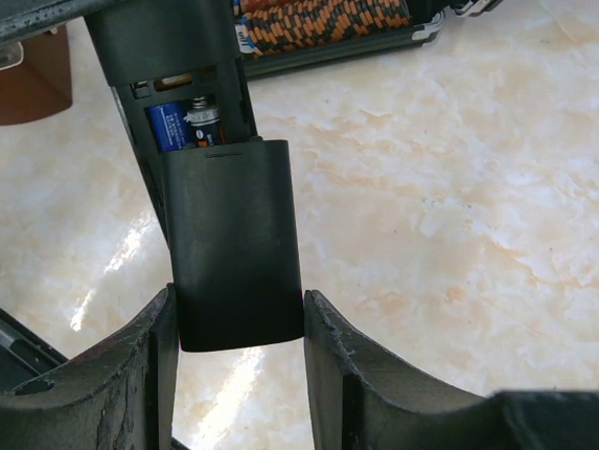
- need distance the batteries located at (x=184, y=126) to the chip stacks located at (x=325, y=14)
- 27.9 centimetres.
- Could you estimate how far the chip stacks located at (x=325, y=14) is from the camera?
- 36.7 centimetres.
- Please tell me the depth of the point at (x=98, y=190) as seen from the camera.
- 37.8 centimetres.
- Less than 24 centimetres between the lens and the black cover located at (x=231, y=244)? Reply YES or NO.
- YES.
